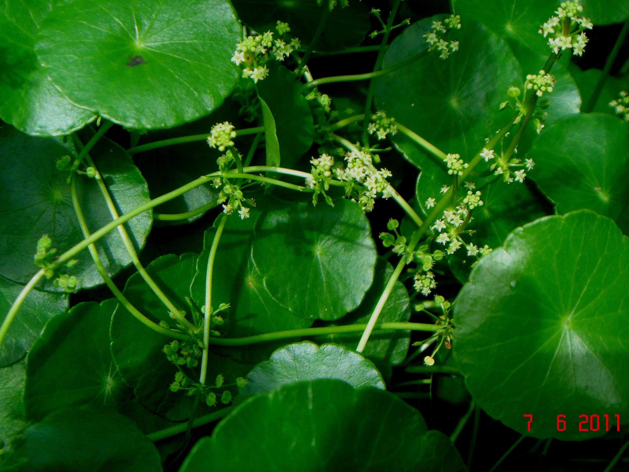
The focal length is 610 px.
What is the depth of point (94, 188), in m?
0.190
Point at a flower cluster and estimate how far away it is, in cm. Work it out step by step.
Location: (263, 52)
Edge pixels: (239, 67), (290, 30)
Size in pixels = √((290 - 239)² + (67 - 30)²) = 63 px
Real size ≈ 1.8 cm
Distance = focal length · real size / size in pixels = 610 · 1.8 / 63 = 17.4 cm
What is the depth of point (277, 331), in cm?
19.9
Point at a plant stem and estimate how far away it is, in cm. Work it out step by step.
Location: (322, 332)
Edge pixels: (209, 342), (440, 325)
Size in pixels = √((440 - 209)² + (342 - 325)²) = 232 px
Real size ≈ 7.3 cm
Distance = focal length · real size / size in pixels = 610 · 7.3 / 232 = 19.2 cm
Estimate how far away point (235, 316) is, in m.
0.198
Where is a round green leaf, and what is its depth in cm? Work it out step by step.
Location: (561, 327)
Edge pixels: (531, 435), (591, 212)
Size in pixels = √((591 - 531)² + (435 - 212)²) = 231 px
Real size ≈ 6.9 cm
Distance = focal length · real size / size in pixels = 610 · 6.9 / 231 = 18.2 cm
